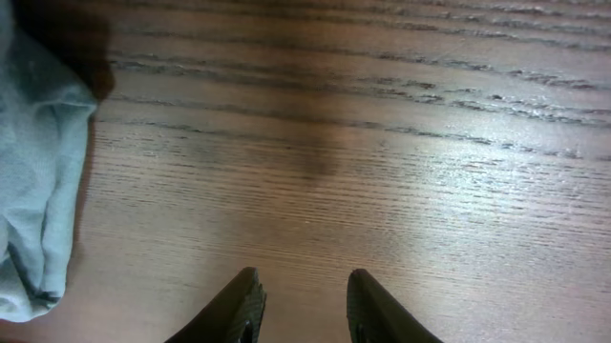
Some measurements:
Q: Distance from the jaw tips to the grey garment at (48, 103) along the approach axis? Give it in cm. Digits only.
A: 1.6
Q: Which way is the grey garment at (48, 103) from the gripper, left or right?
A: left
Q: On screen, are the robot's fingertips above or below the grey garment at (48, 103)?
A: below
